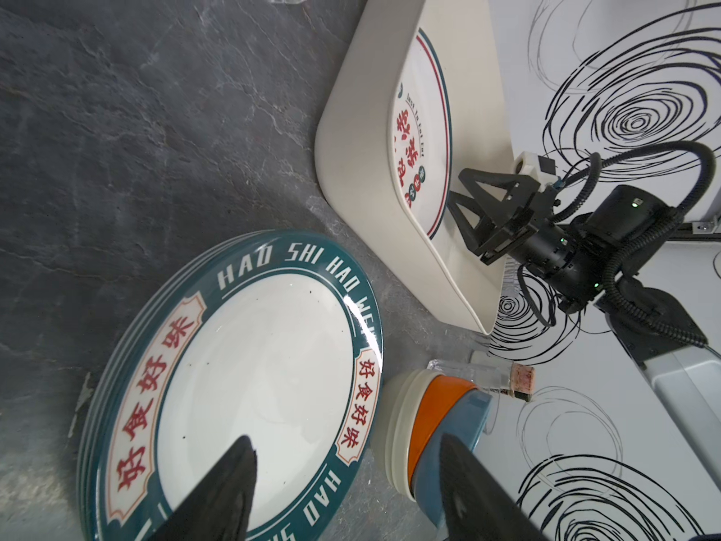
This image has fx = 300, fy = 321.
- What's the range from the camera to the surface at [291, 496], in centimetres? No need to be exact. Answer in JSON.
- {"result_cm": 21}
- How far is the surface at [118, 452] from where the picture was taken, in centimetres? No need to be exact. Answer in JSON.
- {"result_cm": 11}
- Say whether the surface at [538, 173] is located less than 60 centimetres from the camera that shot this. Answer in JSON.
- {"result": true}
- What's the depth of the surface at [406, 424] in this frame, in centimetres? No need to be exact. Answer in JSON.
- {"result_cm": 27}
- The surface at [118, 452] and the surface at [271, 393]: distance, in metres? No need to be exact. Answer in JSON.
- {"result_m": 0.10}
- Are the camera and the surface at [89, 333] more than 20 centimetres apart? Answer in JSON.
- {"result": false}
